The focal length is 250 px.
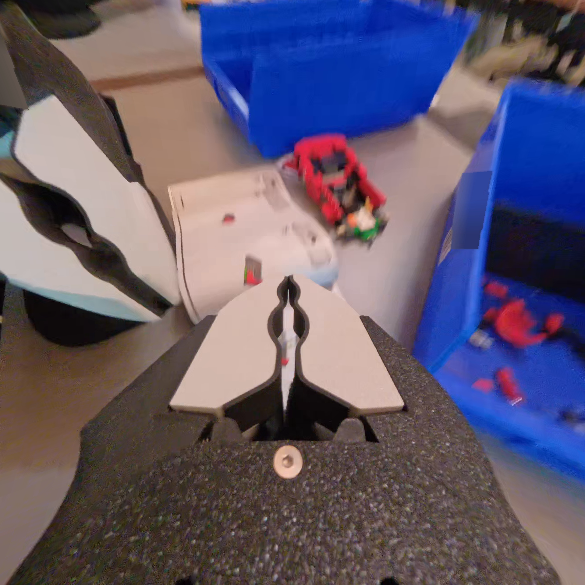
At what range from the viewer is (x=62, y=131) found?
0.096 m

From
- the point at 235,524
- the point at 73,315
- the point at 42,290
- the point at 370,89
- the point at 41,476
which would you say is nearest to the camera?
the point at 235,524

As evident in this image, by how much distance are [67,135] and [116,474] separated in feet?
0.398

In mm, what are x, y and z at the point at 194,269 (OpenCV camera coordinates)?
(-83, -19, 207)

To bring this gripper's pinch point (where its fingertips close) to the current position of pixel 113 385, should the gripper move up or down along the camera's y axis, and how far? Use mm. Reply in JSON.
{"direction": "down", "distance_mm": 79}

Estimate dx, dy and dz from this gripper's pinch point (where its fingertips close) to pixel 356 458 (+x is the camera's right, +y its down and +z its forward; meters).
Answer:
(0.015, 0.043, -0.094)

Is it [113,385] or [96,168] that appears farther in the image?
[113,385]

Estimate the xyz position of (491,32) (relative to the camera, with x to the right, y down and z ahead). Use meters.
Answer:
(1.398, -1.832, 1.729)

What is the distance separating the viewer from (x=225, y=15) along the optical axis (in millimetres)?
337

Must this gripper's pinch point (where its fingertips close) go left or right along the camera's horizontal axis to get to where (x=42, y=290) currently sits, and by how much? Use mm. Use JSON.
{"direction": "left", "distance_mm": 99}

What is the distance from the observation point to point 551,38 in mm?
1111

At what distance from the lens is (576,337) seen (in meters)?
0.202

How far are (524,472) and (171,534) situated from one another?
0.746 ft

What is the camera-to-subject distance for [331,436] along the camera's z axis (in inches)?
6.66

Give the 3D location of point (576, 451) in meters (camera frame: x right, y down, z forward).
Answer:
(0.144, 0.081, 0.125)

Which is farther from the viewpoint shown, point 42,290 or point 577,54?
point 577,54

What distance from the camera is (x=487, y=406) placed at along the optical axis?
13.6cm

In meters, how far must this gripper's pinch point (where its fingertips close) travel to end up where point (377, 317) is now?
0.112

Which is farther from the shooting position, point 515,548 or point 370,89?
point 370,89

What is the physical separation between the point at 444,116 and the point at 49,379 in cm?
59.1

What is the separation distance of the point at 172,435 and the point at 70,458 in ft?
0.571

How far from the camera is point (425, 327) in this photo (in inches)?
7.27

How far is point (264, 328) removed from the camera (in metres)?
0.089

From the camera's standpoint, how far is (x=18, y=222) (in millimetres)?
95

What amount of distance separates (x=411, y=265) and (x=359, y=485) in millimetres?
237

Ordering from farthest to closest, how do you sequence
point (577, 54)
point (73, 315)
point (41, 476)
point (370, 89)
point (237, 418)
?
1. point (577, 54)
2. point (370, 89)
3. point (73, 315)
4. point (41, 476)
5. point (237, 418)

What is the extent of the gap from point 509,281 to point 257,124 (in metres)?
0.307
